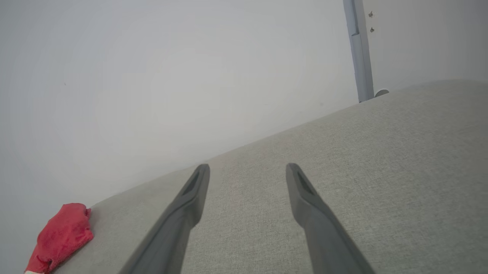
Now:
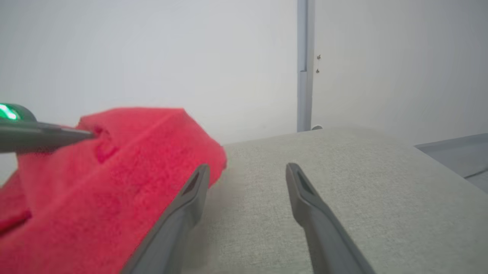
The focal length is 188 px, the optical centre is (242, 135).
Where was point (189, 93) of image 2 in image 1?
[242, 88]
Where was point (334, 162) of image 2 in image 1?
[413, 126]
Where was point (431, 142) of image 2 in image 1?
out of view
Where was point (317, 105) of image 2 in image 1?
[378, 67]
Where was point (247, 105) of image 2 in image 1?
[300, 86]
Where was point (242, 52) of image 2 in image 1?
[285, 34]
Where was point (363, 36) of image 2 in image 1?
out of view
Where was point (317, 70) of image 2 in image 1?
[371, 29]
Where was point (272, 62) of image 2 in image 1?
[318, 35]
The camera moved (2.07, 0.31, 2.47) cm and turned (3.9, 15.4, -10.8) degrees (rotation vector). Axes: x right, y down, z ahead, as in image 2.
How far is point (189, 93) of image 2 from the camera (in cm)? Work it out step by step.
Same point in image 1: (242, 88)
Lens distortion: small
Without the rotation = (242, 88) rotated by (-3.9, -15.4, 10.8) degrees = (199, 96)
Disparity in x = 199 - 189 = 10 px
Pixels from centre = 199 - 242 = -43 px
Depth = (focal length · move right - pixels from centre · move ahead) / disparity = (188 · 2.07 - (-43) · 2.47) / 10 = (389.16 - (-106.21)) / 10 = 495.37 / 10 = 49.5 cm
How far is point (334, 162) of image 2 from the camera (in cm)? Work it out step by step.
Same point in image 1: (413, 126)
Lens distortion: too large to triangulate
Estimated depth ≈ 29.8 cm
